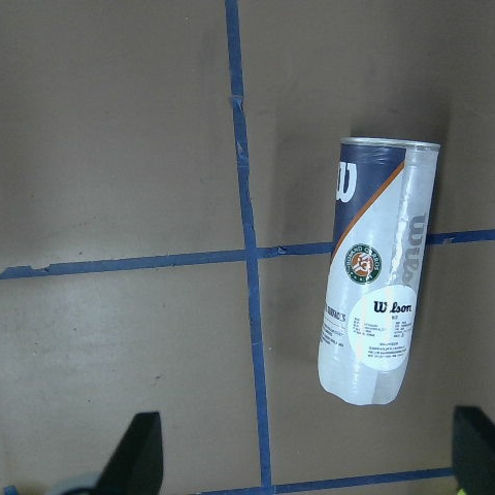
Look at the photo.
Query: In image terms, is the can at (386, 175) left of the end effector?
Result: nope
Query: The can relative to the end effector axis, up/down, as seen from the wrist camera? Use a full sentence.
Result: To line the gripper up with the can in its own frame, it must move 93 mm up.
Query: I need the approach-axis distance from the fingertips to the can. Use a full sentence.
Result: The forward offset of the can from the gripper's fingertips along the approach axis is 198 mm.
